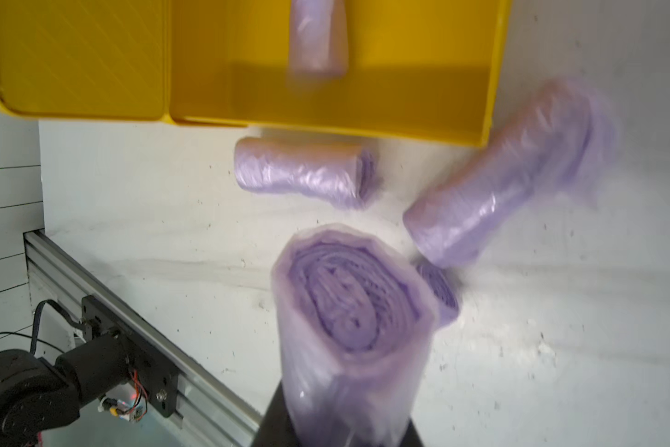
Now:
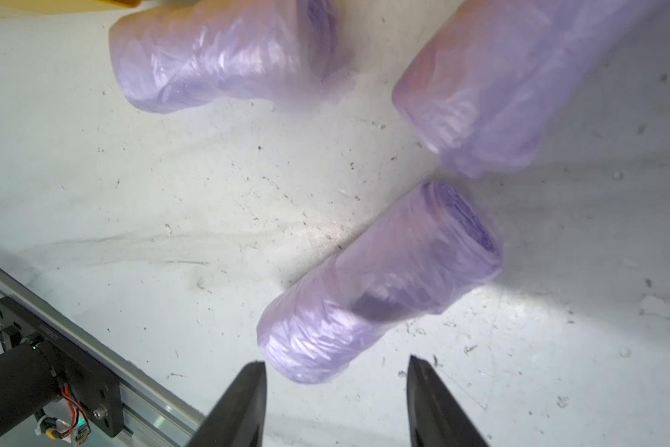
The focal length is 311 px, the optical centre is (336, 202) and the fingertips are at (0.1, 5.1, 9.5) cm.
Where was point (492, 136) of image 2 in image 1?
[450, 250]
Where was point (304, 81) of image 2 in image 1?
[354, 200]
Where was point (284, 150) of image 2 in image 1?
[333, 226]
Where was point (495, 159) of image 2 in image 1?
[453, 261]
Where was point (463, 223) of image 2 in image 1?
[436, 290]
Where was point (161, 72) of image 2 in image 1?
[268, 177]
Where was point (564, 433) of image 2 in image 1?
[498, 427]
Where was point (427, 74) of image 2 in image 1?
[420, 213]
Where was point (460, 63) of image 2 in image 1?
[436, 213]
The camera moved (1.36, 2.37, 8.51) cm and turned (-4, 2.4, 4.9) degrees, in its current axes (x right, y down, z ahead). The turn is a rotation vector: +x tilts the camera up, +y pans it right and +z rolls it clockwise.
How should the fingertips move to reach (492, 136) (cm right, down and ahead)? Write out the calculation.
Match in image 1: (450, 250)
Lens distortion: small, but non-square pixels can throw off triangulation
Depth by eye ≈ 8.3 cm
Right of the camera = (x − centre x) × depth / focal length = (492 − 336) × 8.3 / 311 = 4.2 cm
Down from the camera = (y − centre y) × depth / focal length = (136 − 202) × 8.3 / 311 = -1.8 cm
Offset = (right, down, depth) − fingertips = (4.2, -1.8, 8.3) − (0.1, 5.1, 9.5) = (4.1, -6.9, -1.2) cm
Would closing now pinch that exact spot? no
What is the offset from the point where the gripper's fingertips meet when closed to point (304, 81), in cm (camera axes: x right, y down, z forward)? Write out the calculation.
Match in image 1: (354, 200)
Lens distortion: small, but non-square pixels can throw off triangulation
Depth by eye ≈ 10.2 cm
Right of the camera ≈ -1.1 cm
Down from the camera ≈ -3.7 cm
Offset = (right, down, depth) − fingertips = (-1.1, -3.7, 10.2) − (0.1, 5.1, 9.5) = (-1.2, -8.8, 0.7) cm
Would closing now pinch that exact spot? no
